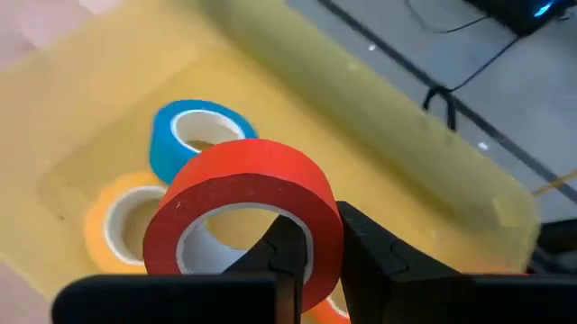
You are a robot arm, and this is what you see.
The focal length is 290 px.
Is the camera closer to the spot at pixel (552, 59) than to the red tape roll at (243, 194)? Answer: no
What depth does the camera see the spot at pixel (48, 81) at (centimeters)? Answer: It's about 20.0 cm away.
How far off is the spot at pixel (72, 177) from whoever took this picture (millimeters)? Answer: It's roughly 181 mm from the lens.
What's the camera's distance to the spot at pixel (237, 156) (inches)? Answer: 3.4 in from the camera.
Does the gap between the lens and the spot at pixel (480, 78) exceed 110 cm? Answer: yes
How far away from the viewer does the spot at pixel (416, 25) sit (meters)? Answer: Maybe 1.646 m.
